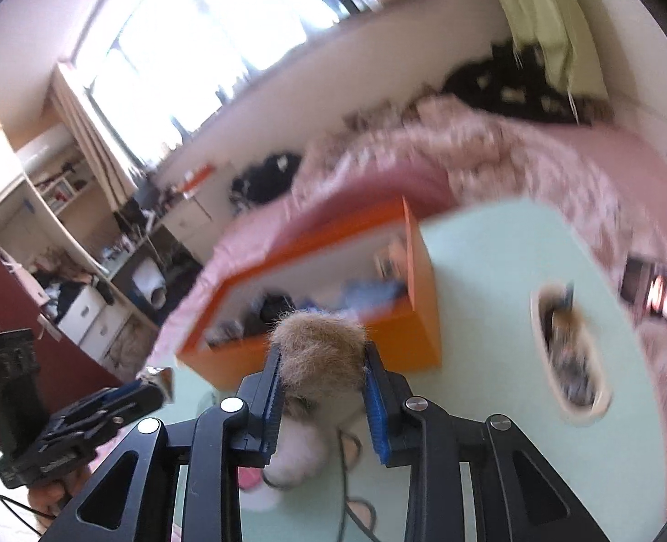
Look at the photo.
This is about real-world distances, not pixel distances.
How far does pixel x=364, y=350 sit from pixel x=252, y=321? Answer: 13.1 centimeters
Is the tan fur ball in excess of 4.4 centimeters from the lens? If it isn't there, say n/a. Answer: Yes
